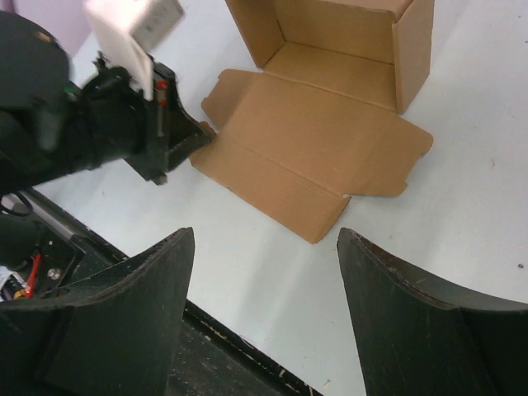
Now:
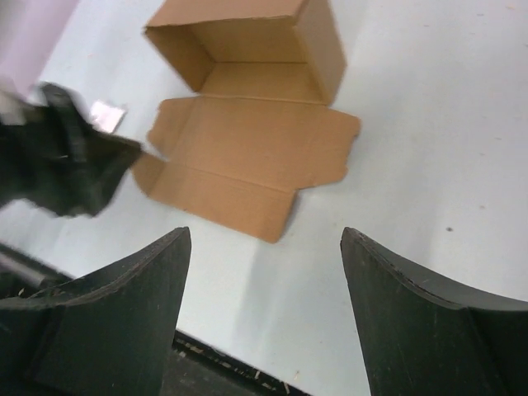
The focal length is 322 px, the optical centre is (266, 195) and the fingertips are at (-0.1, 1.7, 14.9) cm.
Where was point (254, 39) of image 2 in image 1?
[337, 26]
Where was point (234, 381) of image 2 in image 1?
[258, 376]
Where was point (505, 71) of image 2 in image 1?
out of view
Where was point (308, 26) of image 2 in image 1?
[406, 26]
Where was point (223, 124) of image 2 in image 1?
[283, 108]
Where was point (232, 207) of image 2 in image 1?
[277, 197]
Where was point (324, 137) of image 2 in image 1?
[389, 147]
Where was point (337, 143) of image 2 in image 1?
[401, 155]
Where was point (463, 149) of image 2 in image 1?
out of view
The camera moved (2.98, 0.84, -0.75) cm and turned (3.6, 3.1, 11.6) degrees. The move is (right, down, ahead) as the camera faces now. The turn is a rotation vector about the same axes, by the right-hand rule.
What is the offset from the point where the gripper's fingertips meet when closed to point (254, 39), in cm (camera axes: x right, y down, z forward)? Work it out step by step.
Match in image 1: (337, 26)
Lens distortion: small
With the camera's turn undone = (337, 26) rotated by (-3.6, -3.1, -11.6) degrees = (285, 43)
Parallax in x = 285 − 254 = 31 px
Pixels from centre = 285 − 266 = 19 px
Depth = (focal length × move right − pixels from centre × move ahead) ÷ parallax = (322 × 2.98 − 19 × (-0.75)) ÷ 31 = (959.56 − (-14.25)) ÷ 31 = 973.81 ÷ 31 = 31.4 cm
Right of the camera = (x − centre x) × depth ÷ focal length = (254 − 266) × 31.4 ÷ 322 = -1.2 cm
Down from the camera = (y − centre y) × depth ÷ focal length = (39 − 195) × 31.4 ÷ 322 = -15.2 cm
Offset = (right, down, depth) − fingertips = (-1.2, -15.2, 31.4) − (-0.1, 1.7, 14.9) = (-1.1, -16.9, 16.5) cm
Between the fingers? no
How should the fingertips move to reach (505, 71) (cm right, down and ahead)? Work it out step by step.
Match in image 1: out of view, so can't triangulate
Depth ≈ 24.6 cm
Right of the camera ≈ 18.6 cm
Down from the camera ≈ -9.5 cm
Offset = (right, down, depth) − fingertips = (18.6, -9.5, 24.6) − (-0.1, 1.7, 14.9) = (18.7, -11.2, 9.7) cm
Between the fingers? no
